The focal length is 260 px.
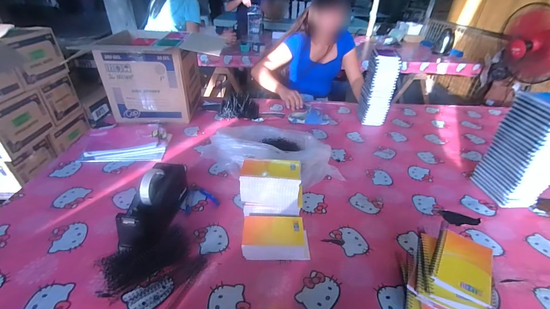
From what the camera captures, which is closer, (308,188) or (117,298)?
(117,298)

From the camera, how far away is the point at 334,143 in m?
1.001

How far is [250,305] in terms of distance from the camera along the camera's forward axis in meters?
0.485

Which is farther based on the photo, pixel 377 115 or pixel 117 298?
pixel 377 115

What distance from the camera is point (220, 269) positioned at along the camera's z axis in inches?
21.33

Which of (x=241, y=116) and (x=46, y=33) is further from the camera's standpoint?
(x=46, y=33)

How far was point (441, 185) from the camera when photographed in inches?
31.95

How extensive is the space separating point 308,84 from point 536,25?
1.436 metres

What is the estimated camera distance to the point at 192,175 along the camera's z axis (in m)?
0.802

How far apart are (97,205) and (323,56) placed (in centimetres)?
122.4

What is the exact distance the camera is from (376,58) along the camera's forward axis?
3.299ft

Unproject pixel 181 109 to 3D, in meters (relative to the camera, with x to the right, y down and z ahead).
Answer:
(-0.378, -0.181, 1.057)

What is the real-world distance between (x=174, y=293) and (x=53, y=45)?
2.439m

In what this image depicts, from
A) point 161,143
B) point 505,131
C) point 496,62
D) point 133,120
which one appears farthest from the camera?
point 496,62

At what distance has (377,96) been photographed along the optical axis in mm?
1080

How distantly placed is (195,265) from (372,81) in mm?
927

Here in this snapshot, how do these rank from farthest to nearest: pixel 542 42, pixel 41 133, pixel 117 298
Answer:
1. pixel 41 133
2. pixel 542 42
3. pixel 117 298

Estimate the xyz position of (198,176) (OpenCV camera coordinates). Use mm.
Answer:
(-233, 68, 795)

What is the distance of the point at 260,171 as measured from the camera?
58.5 cm

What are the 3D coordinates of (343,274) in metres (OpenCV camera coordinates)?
(0.143, 0.249, 0.547)

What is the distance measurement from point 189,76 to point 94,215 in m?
0.645

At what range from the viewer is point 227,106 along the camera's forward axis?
3.736 feet

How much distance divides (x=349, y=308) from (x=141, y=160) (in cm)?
74.3
